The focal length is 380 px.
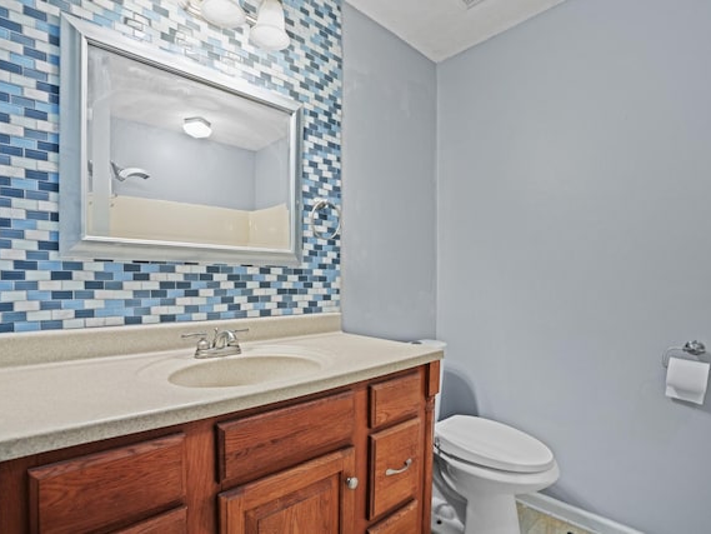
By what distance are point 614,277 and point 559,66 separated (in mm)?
969

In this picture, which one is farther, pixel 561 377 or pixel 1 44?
pixel 561 377

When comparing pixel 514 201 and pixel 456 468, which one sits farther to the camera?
pixel 514 201

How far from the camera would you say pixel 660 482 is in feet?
4.80

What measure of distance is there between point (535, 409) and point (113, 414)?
1757 millimetres

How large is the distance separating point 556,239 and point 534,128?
0.54m

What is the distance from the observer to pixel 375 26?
183cm

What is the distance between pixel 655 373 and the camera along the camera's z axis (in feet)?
4.85

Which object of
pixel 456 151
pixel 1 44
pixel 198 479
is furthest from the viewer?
pixel 456 151

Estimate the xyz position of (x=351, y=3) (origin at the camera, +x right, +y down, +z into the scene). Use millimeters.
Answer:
(-19, -1187, 1704)

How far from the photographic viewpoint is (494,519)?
1.41 meters

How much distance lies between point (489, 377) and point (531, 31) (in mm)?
1690

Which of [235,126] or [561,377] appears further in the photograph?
[561,377]

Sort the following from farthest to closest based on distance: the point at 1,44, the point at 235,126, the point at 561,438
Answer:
1. the point at 561,438
2. the point at 235,126
3. the point at 1,44

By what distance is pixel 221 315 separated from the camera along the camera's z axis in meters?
1.28

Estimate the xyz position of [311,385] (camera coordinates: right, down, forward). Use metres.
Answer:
(-0.10, 0.28, 0.88)

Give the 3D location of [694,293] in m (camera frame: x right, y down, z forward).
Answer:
(1.23, 0.10, 1.40)

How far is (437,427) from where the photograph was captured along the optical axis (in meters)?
1.60

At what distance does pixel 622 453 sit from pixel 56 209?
2151 mm

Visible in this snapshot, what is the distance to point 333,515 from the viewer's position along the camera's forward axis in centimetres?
94

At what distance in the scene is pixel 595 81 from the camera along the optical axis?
64.2 inches

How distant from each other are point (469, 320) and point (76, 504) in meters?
1.79

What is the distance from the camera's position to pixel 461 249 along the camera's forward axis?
2.07 m
